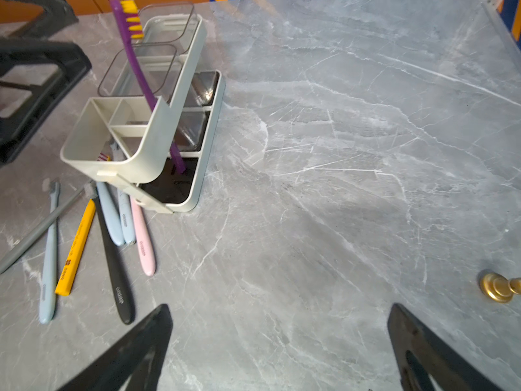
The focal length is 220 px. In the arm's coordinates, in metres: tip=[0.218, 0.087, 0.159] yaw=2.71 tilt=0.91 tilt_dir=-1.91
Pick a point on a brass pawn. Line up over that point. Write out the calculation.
Brass pawn: pixel (504, 287)
Where the gripper would land: (297, 307)
Offset right in the image ~ 0.194 m
Offset up in the image ~ 0.018 m
Image right, in the arm's axes = (cos(yaw), sin(yaw)) = (cos(2.71), sin(2.71)) = (-0.908, 0.418)
Image up, in the arm's axes = (-sin(yaw), cos(yaw)) = (-0.418, -0.908)
Move = offset right * image right + offset up * image up = 0.194 * (-0.908, 0.418) + 0.018 * (-0.418, -0.908) = (-0.184, 0.065) m
Target = tip + move = (0.218, 0.087) + (-0.184, 0.065) = (0.034, 0.152) m
Length of the move = sqrt((-0.184)**2 + 0.065**2) = 0.195 m
Lined up to begin with (within 0.02 m)? 0.195 >= 0.02, so no
